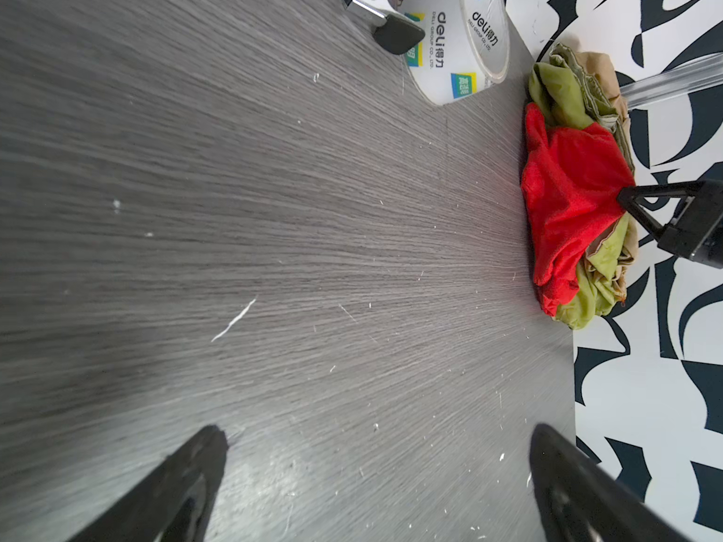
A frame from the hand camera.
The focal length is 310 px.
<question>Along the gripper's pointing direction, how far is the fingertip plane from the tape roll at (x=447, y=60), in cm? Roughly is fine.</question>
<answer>approximately 20cm</answer>
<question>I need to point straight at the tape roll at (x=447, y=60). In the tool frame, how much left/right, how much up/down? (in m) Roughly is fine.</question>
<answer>right by 0.06m, up by 0.11m</answer>
